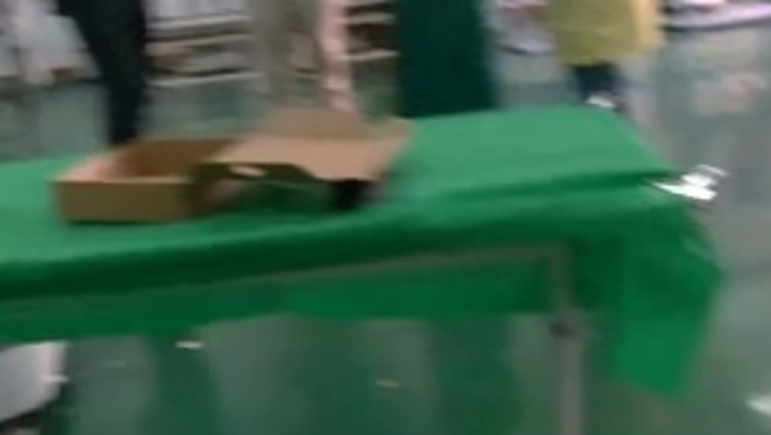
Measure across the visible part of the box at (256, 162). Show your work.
Actual size ≈ 40.6 cm
Edges: (57, 177), (398, 152)
Size in the image = √((398 − 57)² + (177 − 152)²) = 342 px
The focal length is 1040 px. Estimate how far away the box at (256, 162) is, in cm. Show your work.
Distance = focal length × actual size ÷ size in the image = 1040 × 40.6 ÷ 342 = 123.5 cm
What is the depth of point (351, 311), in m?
1.271
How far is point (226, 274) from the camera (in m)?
1.131
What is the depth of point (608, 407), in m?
2.159
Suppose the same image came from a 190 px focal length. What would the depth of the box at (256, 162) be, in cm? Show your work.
Distance = focal length × actual size ÷ size in the image = 190 × 40.6 ÷ 342 = 22.6 cm
